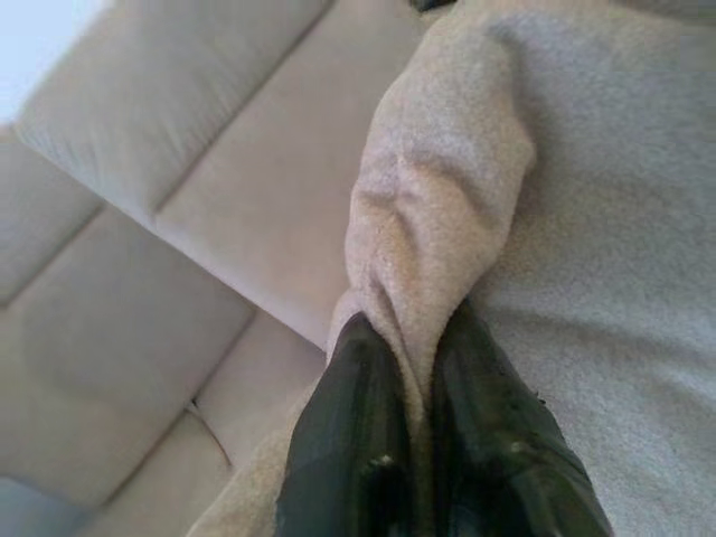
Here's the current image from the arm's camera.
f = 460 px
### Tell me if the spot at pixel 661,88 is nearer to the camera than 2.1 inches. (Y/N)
N

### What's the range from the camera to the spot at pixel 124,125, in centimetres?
61.4 centimetres

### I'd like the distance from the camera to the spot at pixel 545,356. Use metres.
0.091 metres

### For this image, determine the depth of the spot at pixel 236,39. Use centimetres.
66.5 centimetres

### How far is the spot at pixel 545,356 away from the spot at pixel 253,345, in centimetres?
94.4 centimetres

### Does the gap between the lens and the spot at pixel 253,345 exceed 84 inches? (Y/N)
N

